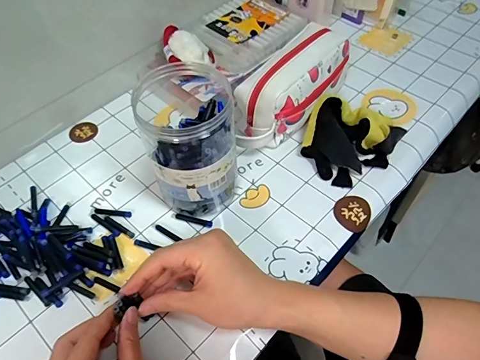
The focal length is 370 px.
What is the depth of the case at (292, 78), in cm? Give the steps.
Edges: (236, 141), (349, 41)
True size ~ 20.7 cm
Size in pixels = sqrt((349 - 236)**2 + (141 - 41)**2) = 151 px
Depth = focal length * true size / size in pixels = 370 * 20.7 / 151 = 50.7 cm
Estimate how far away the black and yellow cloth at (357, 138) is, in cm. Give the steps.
Edges: (308, 122), (388, 166)
True size ~ 12.1 cm
Size in pixels = sqrt((388 - 308)**2 + (166 - 122)**2) = 91 px
Depth = focal length * true size / size in pixels = 370 * 12.1 / 91 = 49.2 cm
